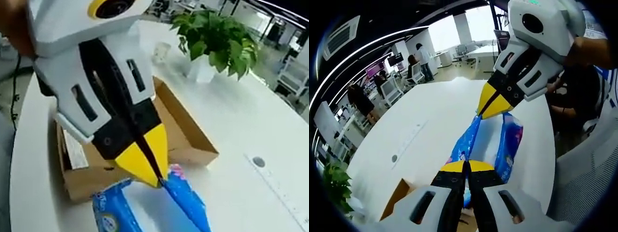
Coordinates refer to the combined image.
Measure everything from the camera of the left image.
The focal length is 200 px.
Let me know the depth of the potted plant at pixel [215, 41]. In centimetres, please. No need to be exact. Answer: 65 centimetres
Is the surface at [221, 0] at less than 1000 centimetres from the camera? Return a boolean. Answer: true
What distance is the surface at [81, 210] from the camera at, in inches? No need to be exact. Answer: 12 inches
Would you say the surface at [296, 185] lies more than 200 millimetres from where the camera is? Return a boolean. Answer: true
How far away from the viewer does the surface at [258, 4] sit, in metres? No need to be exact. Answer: 4.95 metres
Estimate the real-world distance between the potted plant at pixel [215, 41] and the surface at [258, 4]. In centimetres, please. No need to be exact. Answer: 614 centimetres
